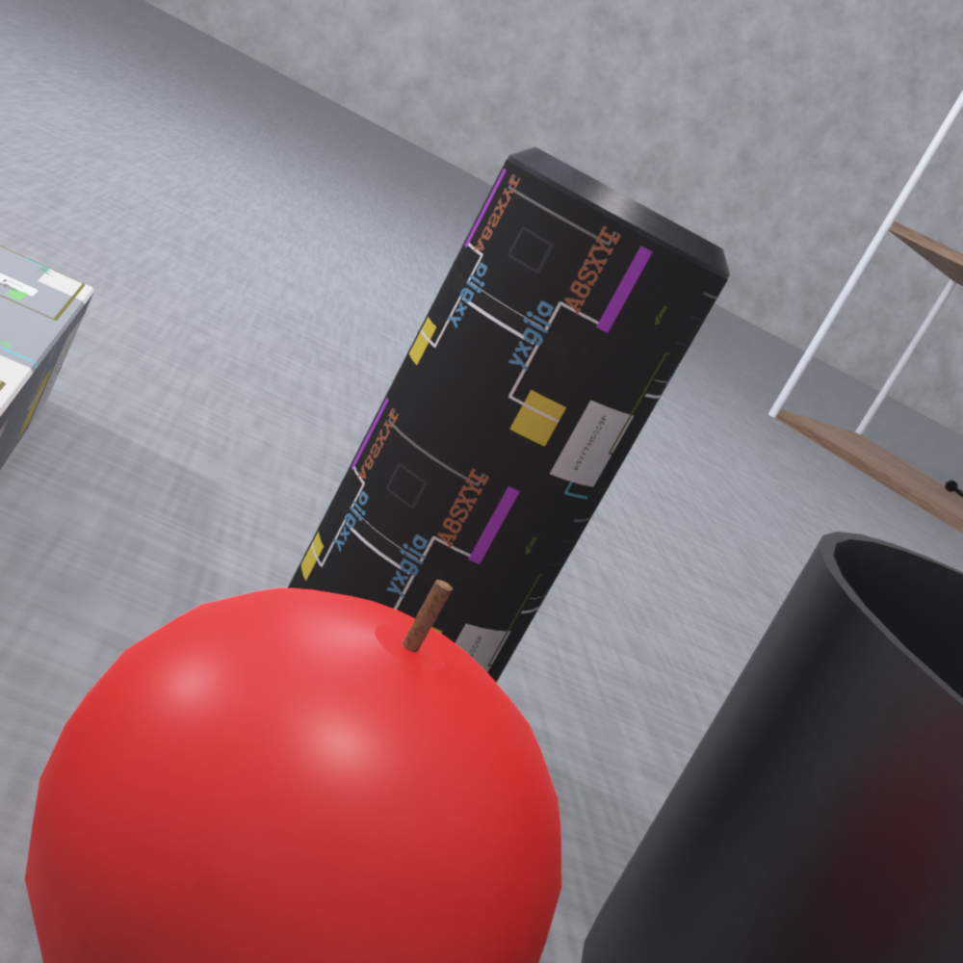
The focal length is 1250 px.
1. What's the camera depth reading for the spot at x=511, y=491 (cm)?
25.3 centimeters
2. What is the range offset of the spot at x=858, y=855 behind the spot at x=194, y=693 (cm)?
3.0 centimeters
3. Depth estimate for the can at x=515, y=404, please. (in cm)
24.8 centimeters
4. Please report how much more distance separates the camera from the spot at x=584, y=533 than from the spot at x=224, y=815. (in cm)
40.0 centimeters
